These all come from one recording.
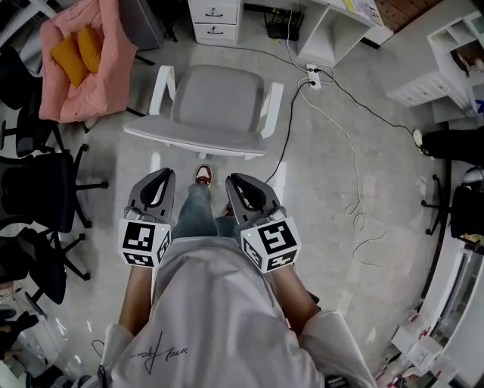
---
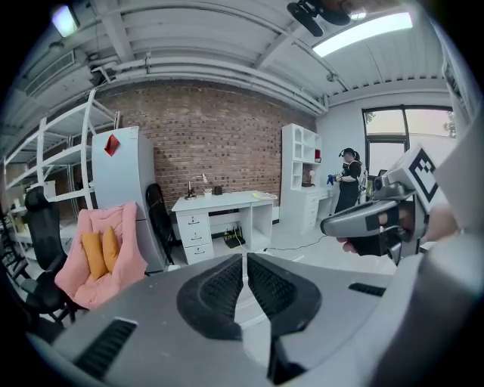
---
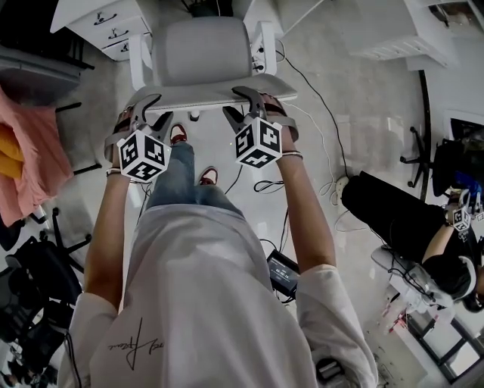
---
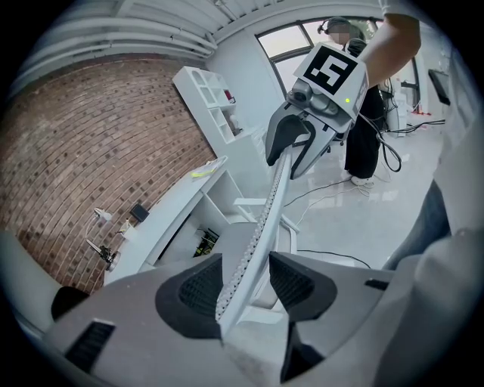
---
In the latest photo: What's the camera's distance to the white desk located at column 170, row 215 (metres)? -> 0.55m, roughly.
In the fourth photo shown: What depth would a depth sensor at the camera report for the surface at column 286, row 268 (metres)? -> Somewhere near 0.08m.
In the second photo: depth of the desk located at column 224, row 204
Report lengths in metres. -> 1.23m.
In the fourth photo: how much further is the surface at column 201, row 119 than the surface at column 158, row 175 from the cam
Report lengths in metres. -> Roughly 0.31m.
